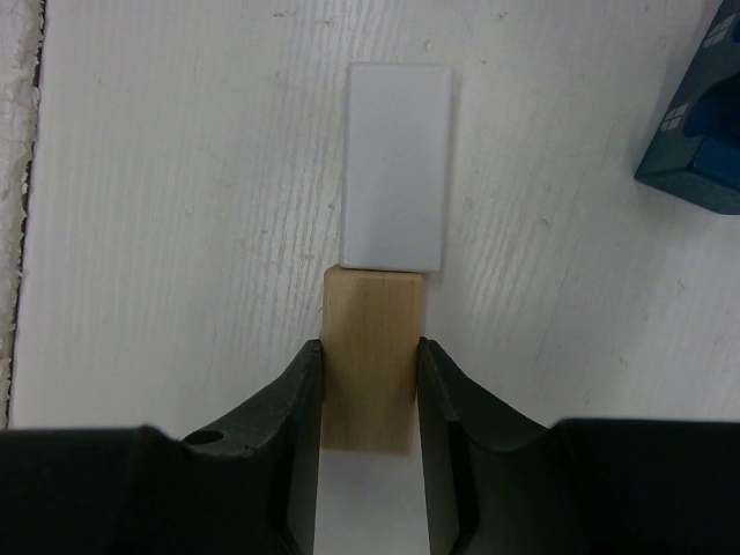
After rotating the image a quarter turn to the right, would the blue block seen at (705, 162) sit above or below the tan wooden block seen at (372, 312)?
below

If this image were displayed normally, would the blue block seen at (705, 162) show up on the right or left half?
right

